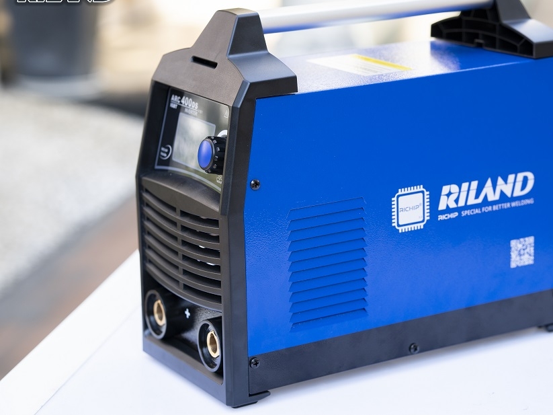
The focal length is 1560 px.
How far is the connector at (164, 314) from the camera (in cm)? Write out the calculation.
Edge pixels: (161, 288), (160, 339)
Real size ≈ 3.7 cm
Size in the image = √((161 - 160)² + (339 - 288)²) = 51 px
Depth = focal length × real size / size in the image = 1560 × 3.7 / 51 = 113.2 cm
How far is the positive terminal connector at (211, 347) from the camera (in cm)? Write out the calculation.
Edge pixels: (210, 318), (211, 372)
Real size ≈ 3.6 cm
Size in the image = √((211 - 210)² + (372 - 318)²) = 54 px
Depth = focal length × real size / size in the image = 1560 × 3.6 / 54 = 104.0 cm
